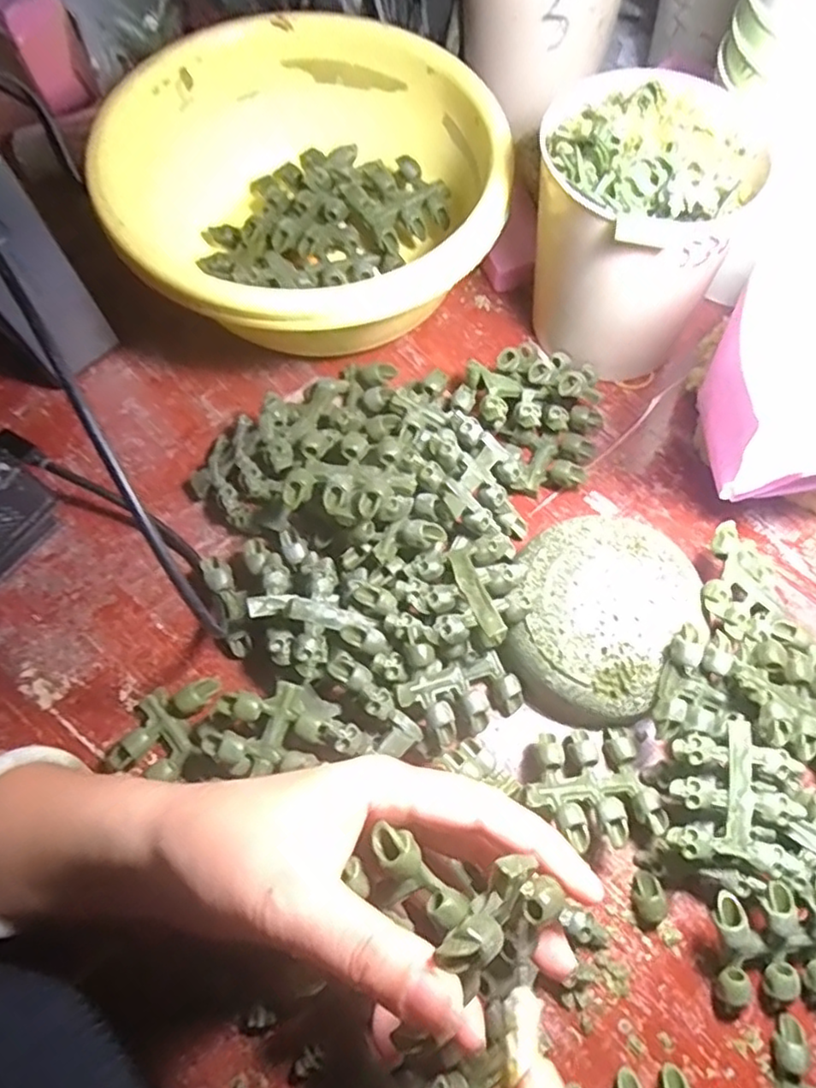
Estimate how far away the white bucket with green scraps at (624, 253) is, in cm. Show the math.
Edge pixels: (638, 67), (638, 378)
Physical size ~ 17.9 cm
Size in the image = 378 - 67 = 311 px
Focal length ~ 650 px
Depth = focal length * physical size / size in the image = 650 * 17.9 / 311 = 37.4 cm
